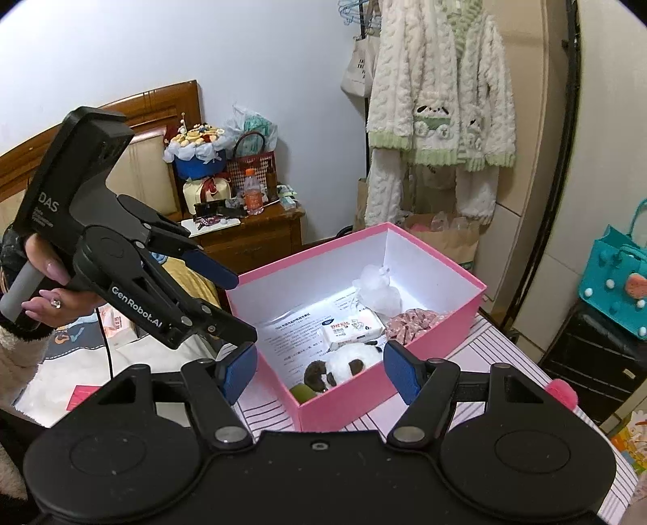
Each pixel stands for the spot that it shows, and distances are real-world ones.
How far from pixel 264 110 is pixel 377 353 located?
1223mm

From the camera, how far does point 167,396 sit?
85mm

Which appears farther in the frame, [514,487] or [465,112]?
[465,112]

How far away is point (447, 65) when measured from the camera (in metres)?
0.670

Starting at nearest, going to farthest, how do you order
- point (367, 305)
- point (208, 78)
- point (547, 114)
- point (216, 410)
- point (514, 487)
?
point (514, 487) < point (216, 410) < point (367, 305) < point (547, 114) < point (208, 78)

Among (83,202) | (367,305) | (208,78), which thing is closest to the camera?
(83,202)

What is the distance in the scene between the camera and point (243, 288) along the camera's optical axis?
0.397 meters

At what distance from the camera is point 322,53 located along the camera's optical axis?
108.4 centimetres

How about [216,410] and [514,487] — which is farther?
[216,410]

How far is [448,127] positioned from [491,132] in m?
0.206

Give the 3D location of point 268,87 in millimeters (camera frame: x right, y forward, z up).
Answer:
(-220, 1109, 846)

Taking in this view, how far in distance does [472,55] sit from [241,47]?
902mm

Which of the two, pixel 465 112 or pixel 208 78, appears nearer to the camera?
pixel 465 112

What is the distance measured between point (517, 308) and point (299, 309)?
101.2 cm

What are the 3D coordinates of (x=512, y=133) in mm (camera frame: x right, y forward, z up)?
(669, 795, 509)

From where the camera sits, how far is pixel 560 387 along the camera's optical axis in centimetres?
29.1

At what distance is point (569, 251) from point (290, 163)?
4.095 feet

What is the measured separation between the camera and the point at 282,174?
1385 mm

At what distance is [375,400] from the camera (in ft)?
1.091

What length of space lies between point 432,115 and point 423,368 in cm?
89.1

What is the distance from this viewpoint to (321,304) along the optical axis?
1.623 ft

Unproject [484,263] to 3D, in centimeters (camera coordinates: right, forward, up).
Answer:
(76.9, 125.0, 8.2)

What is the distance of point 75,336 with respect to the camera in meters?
0.723
